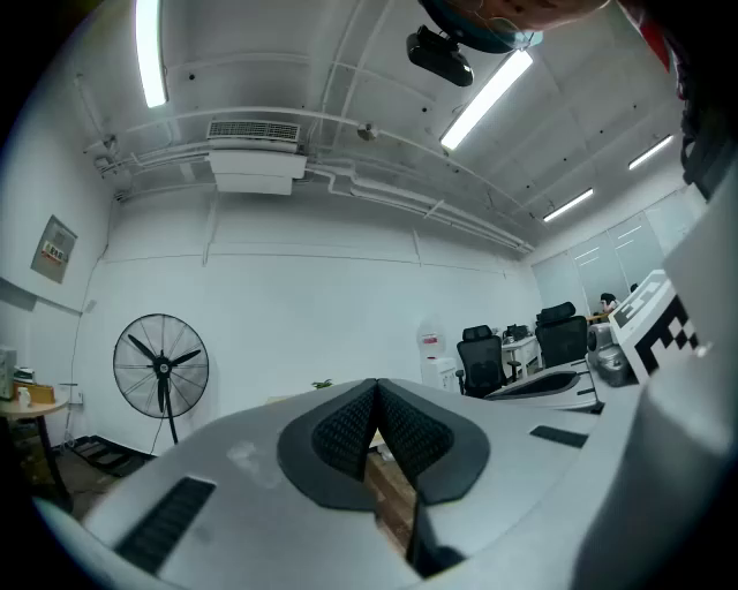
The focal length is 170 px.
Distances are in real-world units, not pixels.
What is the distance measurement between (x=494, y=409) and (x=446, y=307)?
8.050ft

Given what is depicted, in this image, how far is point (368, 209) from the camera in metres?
2.301

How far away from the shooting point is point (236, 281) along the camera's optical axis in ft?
4.524

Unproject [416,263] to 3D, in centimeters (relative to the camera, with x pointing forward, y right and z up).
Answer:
(232.3, 60.1, 42.5)

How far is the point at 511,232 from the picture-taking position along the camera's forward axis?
11.120 ft

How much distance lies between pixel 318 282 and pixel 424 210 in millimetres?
1626

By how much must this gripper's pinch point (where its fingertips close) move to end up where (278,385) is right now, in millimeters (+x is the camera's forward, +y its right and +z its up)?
(1170, -811, -726)

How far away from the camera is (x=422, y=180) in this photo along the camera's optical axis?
82.83 inches

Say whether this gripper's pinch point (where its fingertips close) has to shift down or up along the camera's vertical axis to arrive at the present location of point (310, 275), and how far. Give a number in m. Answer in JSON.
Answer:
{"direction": "up", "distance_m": 0.238}

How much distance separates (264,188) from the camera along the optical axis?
4.926 ft

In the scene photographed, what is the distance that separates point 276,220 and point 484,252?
3804mm

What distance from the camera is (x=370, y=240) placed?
214.2 centimetres

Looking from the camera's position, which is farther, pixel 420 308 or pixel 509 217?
pixel 509 217

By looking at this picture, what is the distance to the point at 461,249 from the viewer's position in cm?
291.7

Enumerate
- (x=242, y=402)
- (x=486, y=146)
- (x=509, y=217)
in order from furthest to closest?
1. (x=509, y=217)
2. (x=486, y=146)
3. (x=242, y=402)

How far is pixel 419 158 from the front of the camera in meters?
2.116

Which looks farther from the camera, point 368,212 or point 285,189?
point 368,212

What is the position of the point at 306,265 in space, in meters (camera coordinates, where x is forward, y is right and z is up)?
(1.704, -0.682, 0.294)

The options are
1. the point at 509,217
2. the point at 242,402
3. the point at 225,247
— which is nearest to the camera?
the point at 242,402

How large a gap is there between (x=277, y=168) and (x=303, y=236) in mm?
750

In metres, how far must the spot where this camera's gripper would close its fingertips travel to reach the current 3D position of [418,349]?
1.975

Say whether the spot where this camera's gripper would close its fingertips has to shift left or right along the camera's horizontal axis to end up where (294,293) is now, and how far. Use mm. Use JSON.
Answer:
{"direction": "left", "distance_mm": 753}

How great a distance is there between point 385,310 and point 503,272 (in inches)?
128.78

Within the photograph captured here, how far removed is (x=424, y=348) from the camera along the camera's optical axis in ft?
6.129

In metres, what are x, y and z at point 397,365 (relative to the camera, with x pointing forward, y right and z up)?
(1.766, 0.259, -0.764)

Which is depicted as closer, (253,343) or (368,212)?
(253,343)

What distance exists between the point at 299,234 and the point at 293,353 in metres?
1.242
